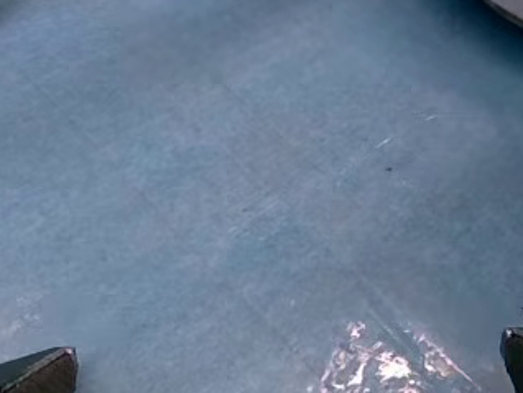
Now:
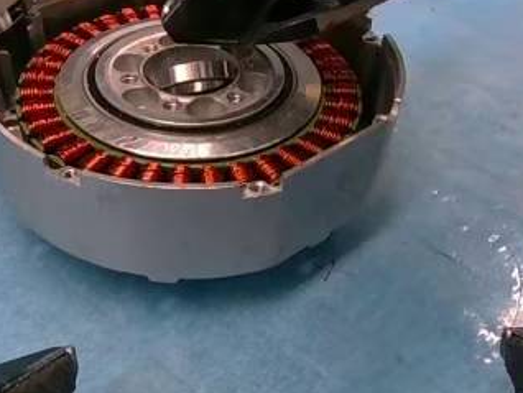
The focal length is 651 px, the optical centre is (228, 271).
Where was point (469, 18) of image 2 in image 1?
out of view
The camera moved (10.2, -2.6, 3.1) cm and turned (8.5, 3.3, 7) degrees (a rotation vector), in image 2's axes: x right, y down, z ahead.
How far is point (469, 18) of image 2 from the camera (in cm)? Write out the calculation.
Same point in image 1: out of view, so can't triangulate
Depth by eye ≈ 21.9 cm
